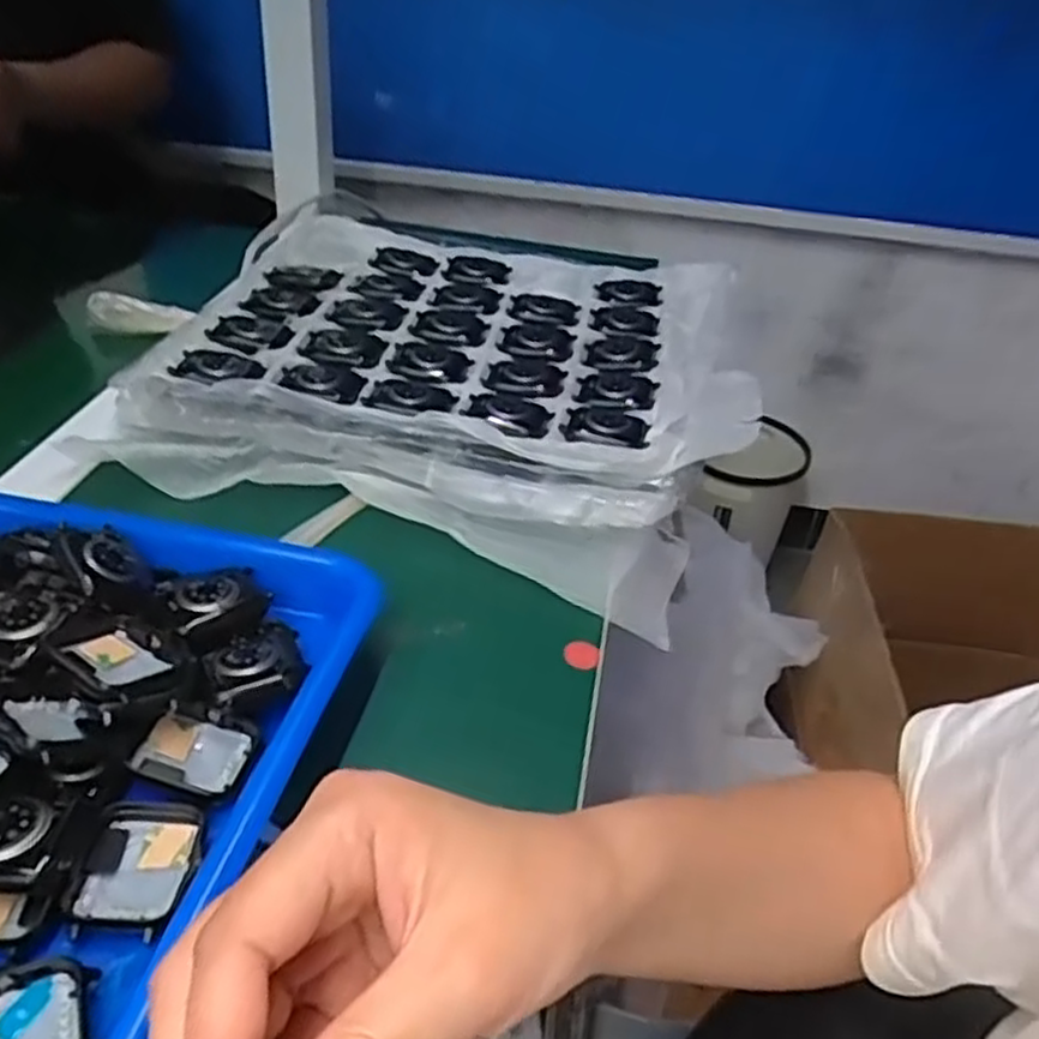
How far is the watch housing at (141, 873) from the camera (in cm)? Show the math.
Opposite edges: (170, 805), (107, 924)
True span ≈ 4.3 cm
Span in pixels = √((170 - 107)² + (924 - 805)²) = 135 px
Focal length ≈ 880 px
Depth = focal length · true span / span in pixels = 880 · 4.3 / 135 = 28.0 cm
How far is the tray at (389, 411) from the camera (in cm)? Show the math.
Opposite edges: (119, 375), (686, 553)
True span ≈ 35.6 cm
Span in pixels = √((686 - 119)² + (553 - 375)²) = 594 px
Depth = focal length · true span / span in pixels = 880 · 35.6 / 594 = 52.7 cm
